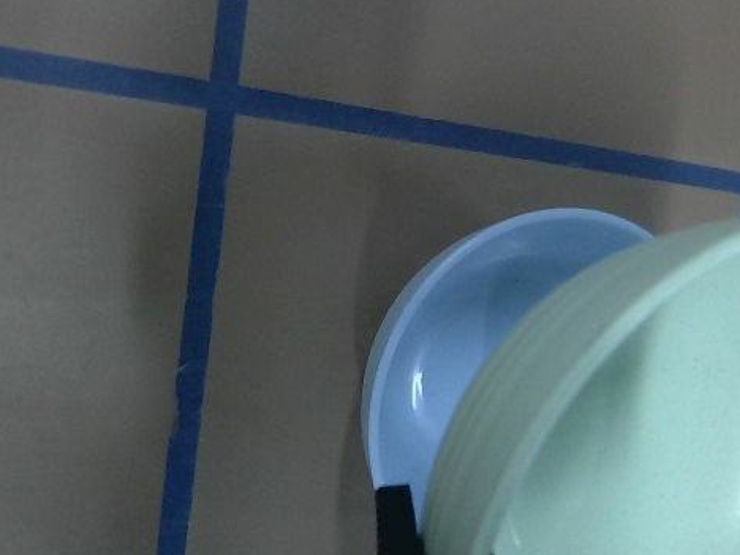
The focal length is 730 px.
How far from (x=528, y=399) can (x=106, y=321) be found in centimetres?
17.1

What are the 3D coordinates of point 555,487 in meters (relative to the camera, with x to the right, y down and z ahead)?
(0.044, 0.049, 0.172)

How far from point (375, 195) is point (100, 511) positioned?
14.8 centimetres

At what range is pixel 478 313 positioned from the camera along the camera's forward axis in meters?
0.283

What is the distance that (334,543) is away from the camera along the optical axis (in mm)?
284

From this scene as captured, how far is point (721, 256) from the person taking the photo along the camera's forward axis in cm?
12.4

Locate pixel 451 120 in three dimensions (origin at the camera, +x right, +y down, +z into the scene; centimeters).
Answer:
(3.1, -6.0, 28.2)

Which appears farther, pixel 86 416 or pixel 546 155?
pixel 546 155

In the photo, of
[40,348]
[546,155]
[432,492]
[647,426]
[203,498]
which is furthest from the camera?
[546,155]

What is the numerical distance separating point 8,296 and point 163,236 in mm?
53

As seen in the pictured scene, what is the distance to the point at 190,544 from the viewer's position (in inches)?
10.48

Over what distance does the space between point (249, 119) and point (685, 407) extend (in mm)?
167

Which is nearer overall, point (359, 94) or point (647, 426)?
point (647, 426)

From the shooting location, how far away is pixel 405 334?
0.269m

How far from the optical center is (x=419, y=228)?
0.922 feet

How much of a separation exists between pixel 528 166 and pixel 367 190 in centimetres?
6.9

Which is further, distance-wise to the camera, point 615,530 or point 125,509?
point 125,509

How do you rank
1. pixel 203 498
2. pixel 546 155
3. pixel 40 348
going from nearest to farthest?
1. pixel 40 348
2. pixel 203 498
3. pixel 546 155

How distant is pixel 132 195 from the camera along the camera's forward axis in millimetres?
247

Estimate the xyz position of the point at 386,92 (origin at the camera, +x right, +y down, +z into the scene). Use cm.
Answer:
(0.6, -6.9, 27.2)

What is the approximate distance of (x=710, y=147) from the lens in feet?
1.064

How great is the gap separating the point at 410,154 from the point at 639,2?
0.121 m

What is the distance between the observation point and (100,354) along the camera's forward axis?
0.817ft
